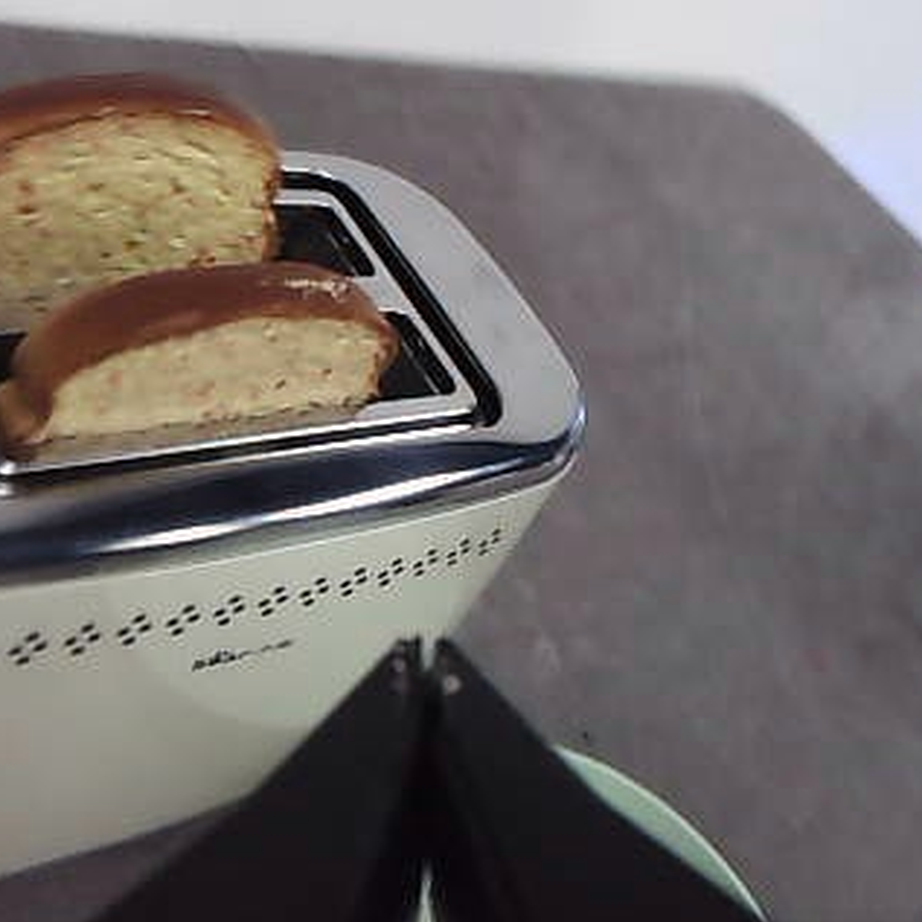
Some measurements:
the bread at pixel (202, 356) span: 98 mm
